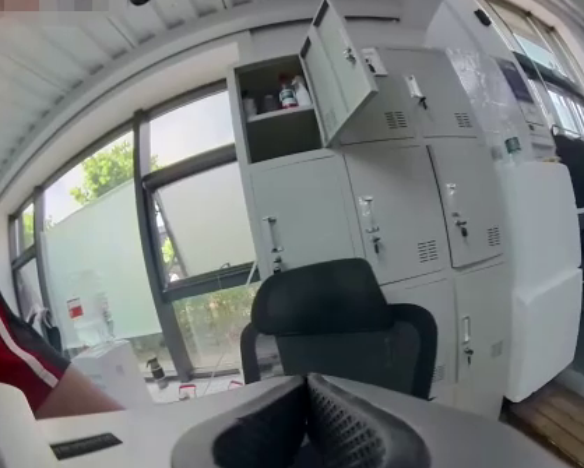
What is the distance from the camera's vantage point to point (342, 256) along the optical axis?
0.62m

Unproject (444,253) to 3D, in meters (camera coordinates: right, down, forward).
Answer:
(0.499, 0.049, 0.599)

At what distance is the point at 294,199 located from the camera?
0.65 m

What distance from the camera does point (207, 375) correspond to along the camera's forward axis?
1.32 meters

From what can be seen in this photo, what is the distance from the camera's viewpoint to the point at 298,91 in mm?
811

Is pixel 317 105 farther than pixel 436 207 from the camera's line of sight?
Yes

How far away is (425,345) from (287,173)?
0.60 meters

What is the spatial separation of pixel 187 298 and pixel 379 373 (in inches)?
56.13

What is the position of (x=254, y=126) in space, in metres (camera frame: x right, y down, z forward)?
(-0.137, -0.401, 0.766)

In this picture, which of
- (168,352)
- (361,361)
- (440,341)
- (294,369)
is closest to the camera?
(361,361)

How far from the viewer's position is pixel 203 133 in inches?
61.75

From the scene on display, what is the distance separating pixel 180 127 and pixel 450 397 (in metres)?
2.37

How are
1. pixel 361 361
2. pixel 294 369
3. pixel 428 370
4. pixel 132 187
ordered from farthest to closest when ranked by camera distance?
pixel 132 187 → pixel 294 369 → pixel 361 361 → pixel 428 370

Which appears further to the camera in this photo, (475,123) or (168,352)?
(168,352)

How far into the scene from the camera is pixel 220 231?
1.49m

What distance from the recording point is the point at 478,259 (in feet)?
1.92

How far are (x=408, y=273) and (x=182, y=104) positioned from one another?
2.04 m

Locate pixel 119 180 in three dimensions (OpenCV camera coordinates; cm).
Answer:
(-145.1, -49.7, 155.1)

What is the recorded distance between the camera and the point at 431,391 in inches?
21.75

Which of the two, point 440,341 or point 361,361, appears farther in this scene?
point 440,341

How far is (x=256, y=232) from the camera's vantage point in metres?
0.64

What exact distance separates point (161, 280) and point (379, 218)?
4.932ft

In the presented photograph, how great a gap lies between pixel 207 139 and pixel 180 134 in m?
0.26
